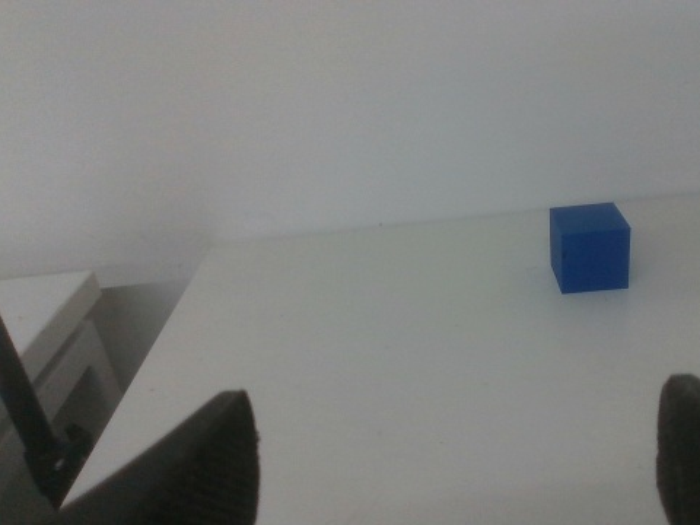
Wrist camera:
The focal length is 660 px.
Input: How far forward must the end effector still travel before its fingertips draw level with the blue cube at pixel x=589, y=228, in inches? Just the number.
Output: 13.9
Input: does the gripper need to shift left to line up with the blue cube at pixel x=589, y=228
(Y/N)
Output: N
